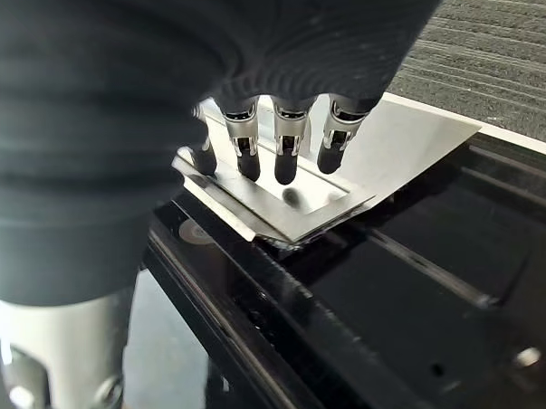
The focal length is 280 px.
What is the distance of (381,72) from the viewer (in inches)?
3.17

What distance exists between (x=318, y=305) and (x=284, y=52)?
0.106 m

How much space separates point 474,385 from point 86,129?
152 mm

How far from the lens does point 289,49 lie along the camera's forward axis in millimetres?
64

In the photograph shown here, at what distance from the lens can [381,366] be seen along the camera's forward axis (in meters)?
0.113

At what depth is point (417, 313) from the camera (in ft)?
0.446

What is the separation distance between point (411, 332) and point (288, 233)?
72 millimetres

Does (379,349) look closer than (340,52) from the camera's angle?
No

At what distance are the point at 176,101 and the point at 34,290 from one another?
4.4 cm

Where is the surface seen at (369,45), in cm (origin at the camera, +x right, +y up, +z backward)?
(2.2, 3.5, -6.7)

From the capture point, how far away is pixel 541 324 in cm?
12.8

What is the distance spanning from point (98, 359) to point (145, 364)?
8.1cm

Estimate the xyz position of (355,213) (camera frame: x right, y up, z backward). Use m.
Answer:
(0.046, -0.005, -0.164)

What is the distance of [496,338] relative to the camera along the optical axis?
0.127 m

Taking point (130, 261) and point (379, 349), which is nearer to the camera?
point (130, 261)

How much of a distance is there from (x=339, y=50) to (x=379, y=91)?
30 mm

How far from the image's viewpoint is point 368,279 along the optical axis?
14.8 centimetres

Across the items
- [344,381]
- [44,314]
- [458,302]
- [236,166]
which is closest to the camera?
[44,314]

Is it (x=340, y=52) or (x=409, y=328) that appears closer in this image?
(x=340, y=52)

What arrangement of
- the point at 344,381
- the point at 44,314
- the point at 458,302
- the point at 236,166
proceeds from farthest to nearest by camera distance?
the point at 236,166
the point at 458,302
the point at 344,381
the point at 44,314

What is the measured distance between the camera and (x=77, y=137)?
0.146 ft

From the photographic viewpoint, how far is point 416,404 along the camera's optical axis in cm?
10.3

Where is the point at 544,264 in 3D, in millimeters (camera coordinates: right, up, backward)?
(148, -33, -159)
